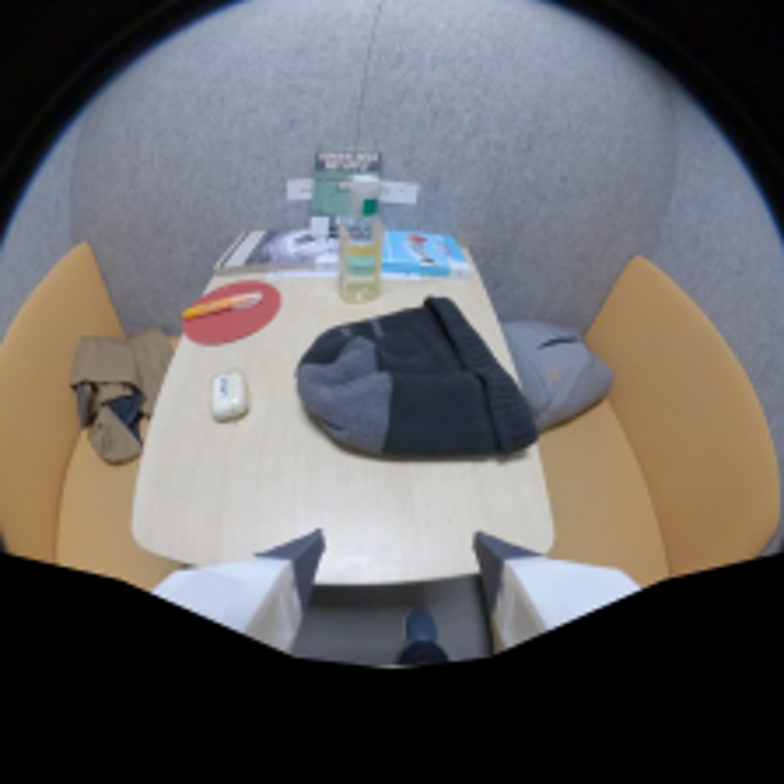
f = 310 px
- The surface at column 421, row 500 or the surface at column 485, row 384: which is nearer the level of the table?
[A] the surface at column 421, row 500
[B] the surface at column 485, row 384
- [A] the surface at column 421, row 500
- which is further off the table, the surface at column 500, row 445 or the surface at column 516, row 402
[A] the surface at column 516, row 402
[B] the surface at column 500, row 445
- [A] the surface at column 516, row 402
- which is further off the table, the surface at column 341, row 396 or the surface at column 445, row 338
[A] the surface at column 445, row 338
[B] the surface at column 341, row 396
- [B] the surface at column 341, row 396
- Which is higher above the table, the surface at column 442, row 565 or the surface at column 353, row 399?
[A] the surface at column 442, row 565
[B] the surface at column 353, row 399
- [B] the surface at column 353, row 399
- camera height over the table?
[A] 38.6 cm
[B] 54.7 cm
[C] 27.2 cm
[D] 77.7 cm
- [C] 27.2 cm
